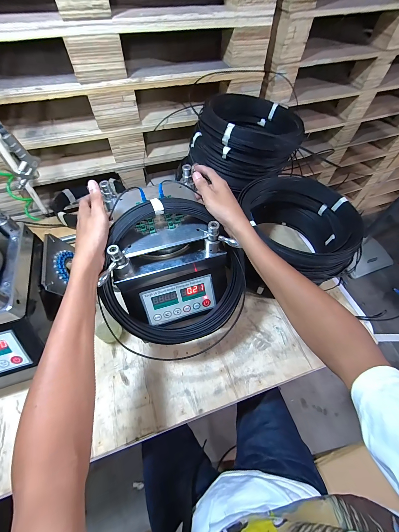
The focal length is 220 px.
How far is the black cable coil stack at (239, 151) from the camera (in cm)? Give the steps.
Endpoints: (202, 107), (285, 165)
Physical size ≈ 30.4 cm
Size in pixels = √((285 - 202)² + (165 - 107)²) = 101 px
Distance = focal length × physical size / size in pixels = 220 × 30.4 / 101 = 66.2 cm
